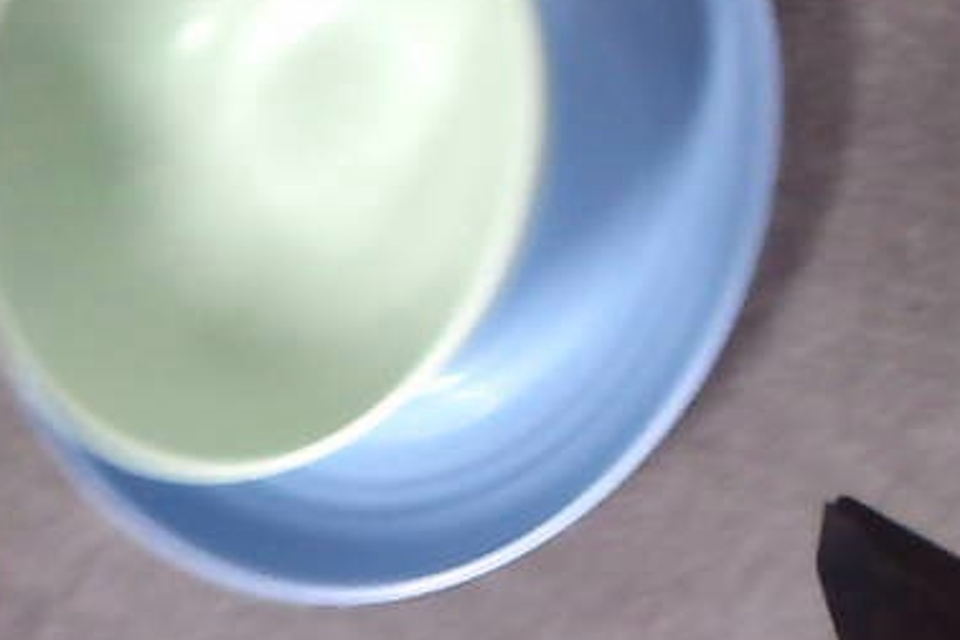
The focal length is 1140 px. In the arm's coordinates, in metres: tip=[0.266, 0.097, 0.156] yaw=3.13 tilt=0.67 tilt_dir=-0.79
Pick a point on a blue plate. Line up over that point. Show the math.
Blue plate: pixel (659, 115)
Where the gripper would land: (715, 454)
Error right in the image ≈ -0.011 m
Error up in the image ≈ 0.073 m
Image right, in the arm's axes = (cos(yaw), sin(yaw)) = (cos(3.13), sin(3.13)) = (-1.000, 0.012)
Image up, in the arm's axes = (-sin(yaw), cos(yaw)) = (-0.012, -1.000)
Move = error right × image right + error up × image up = -0.011 × (-1.000, 0.012) + 0.073 × (-0.012, -1.000) = (0.010, -0.073) m
Goal = tip + move = (0.266, 0.097) + (0.010, -0.073) = (0.276, 0.024) m
Length of the move = √(0.010² + (-0.073)²) = 0.074 m
Lined up before moving (within 0.02 m)? 0.074 ≥ 0.02, so no
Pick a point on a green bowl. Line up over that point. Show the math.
Green bowl: pixel (247, 120)
Where the gripper would land: (715, 454)
Error right in the image ≈ -0.115 m
Error up in the image ≈ 0.079 m
Image right, in the arm's axes = (cos(yaw), sin(yaw)) = (cos(3.13), sin(3.13)) = (-1.000, 0.012)
Image up, in the arm's axes = (-sin(yaw), cos(yaw)) = (-0.012, -1.000)
Move = error right × image right + error up × image up = -0.115 × (-1.000, 0.012) + 0.079 × (-0.012, -1.000) = (0.114, -0.080) m
Goal = tip + move = (0.266, 0.097) + (0.114, -0.080) = (0.380, 0.017) m
Length of the move = √(0.114² + (-0.080)²) = 0.139 m
Lined up before moving (within 0.02 m)? 0.139 ≥ 0.02, so no
